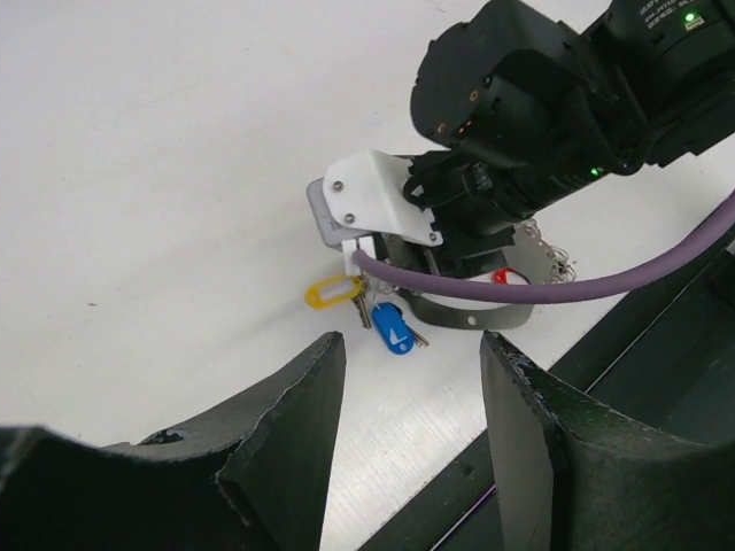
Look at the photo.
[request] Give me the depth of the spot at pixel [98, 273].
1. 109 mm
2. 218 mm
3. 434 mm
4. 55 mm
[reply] 3
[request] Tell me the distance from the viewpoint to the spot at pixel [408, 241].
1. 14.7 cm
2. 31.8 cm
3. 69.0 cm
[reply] 2
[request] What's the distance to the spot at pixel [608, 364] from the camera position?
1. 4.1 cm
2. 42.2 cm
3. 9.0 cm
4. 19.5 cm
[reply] 2
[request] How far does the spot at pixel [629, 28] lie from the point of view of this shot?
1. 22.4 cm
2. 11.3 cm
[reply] 1
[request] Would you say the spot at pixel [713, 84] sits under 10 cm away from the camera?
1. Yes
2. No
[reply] 2
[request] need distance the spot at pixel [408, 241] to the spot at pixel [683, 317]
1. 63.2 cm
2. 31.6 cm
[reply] 2
